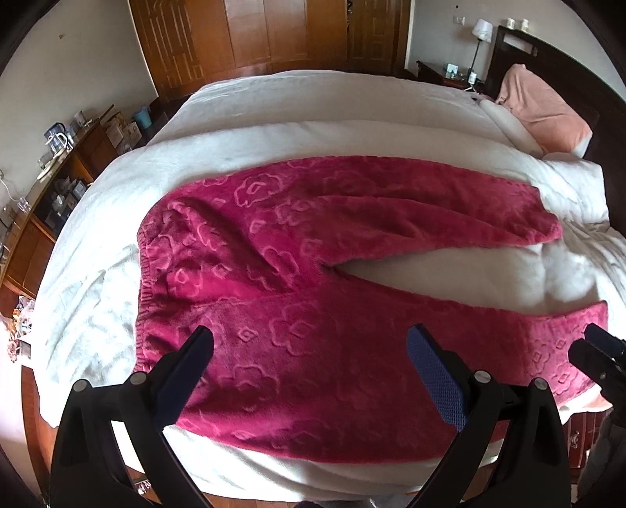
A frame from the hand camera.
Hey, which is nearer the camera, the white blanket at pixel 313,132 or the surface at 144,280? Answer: Going with the surface at 144,280.
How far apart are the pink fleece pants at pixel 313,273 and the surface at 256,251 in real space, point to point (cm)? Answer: Estimated: 10.2 cm.
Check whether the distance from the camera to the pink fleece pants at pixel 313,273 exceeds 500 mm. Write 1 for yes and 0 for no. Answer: 0
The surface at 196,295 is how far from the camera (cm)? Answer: I'd say 34.7 cm.
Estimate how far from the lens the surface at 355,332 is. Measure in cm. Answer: It's 29.9 cm away.
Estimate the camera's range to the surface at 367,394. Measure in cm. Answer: Estimated at 26.1 cm.
